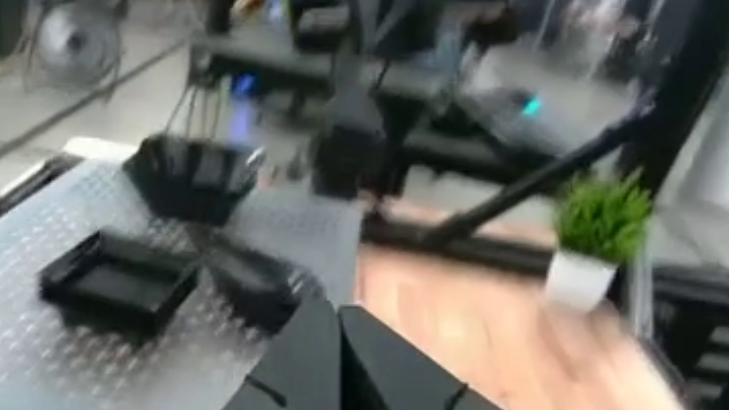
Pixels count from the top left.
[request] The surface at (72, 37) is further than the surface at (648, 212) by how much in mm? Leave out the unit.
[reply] 2631
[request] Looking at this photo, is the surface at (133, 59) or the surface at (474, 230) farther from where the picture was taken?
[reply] surface at (133, 59)
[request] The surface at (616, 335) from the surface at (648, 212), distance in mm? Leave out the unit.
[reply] 163
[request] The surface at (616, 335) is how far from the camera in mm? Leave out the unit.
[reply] 699
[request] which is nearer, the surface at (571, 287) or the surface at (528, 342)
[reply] surface at (528, 342)
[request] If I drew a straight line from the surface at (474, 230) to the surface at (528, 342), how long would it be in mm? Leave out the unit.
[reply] 173
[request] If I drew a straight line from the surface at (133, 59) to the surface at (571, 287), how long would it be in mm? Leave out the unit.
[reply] 3115
